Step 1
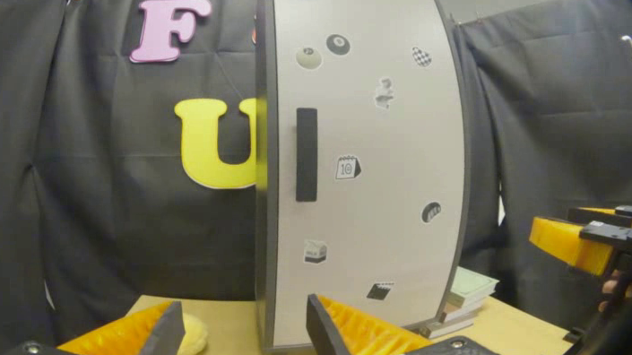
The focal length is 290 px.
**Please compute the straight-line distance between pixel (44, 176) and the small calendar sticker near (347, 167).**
approximately 90.2 centimeters

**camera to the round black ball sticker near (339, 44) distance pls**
approximately 43.7 centimeters

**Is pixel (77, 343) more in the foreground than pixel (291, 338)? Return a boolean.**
true

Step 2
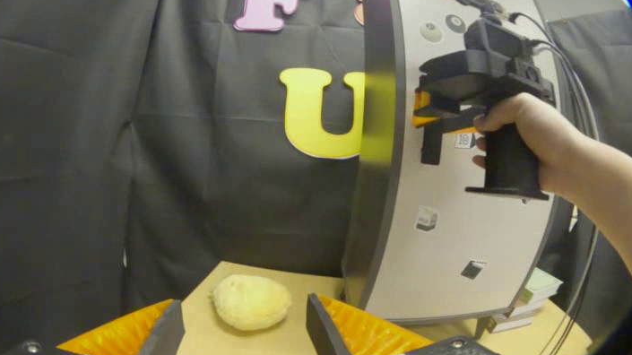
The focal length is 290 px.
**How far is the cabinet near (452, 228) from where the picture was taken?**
approximately 45.0 centimeters

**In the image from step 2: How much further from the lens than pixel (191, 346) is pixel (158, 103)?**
approximately 33.6 centimeters

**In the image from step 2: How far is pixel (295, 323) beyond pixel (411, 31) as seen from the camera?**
approximately 21.8 centimeters

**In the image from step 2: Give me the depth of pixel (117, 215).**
approximately 74.4 centimeters

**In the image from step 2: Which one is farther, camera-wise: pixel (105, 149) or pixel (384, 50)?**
pixel (105, 149)

